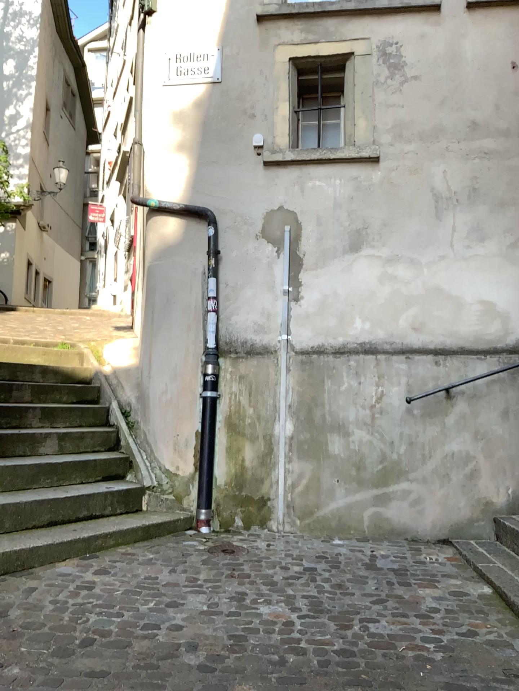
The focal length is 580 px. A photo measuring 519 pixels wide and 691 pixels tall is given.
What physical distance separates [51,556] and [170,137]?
3335 mm

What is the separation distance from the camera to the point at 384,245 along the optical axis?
4473 mm

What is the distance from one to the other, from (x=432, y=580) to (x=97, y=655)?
177 centimetres

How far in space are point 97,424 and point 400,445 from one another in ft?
8.09

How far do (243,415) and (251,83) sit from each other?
106 inches

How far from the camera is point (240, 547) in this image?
360 cm

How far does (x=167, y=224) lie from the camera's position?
15.7ft

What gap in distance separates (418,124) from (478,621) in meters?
3.55

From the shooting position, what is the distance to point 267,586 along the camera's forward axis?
299cm

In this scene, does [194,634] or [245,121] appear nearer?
[194,634]

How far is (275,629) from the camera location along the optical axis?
2498mm

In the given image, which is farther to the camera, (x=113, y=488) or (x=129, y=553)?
(x=113, y=488)

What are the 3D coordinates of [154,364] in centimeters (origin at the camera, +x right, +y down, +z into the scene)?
(-84, 17, 461)

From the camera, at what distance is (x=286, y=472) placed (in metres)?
4.17

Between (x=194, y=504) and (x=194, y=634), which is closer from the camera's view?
(x=194, y=634)

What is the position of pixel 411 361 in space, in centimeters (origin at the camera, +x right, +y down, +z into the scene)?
(110, 13, 425)

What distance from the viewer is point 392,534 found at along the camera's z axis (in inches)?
156

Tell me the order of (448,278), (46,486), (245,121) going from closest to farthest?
(46,486)
(448,278)
(245,121)

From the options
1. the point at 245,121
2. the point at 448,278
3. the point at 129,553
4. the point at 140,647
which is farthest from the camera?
the point at 245,121

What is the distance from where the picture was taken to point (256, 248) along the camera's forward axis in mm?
4582

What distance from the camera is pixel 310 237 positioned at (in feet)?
14.9

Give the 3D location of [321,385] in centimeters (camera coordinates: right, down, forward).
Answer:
(45, 31, 428)

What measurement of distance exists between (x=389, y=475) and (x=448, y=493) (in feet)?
1.36
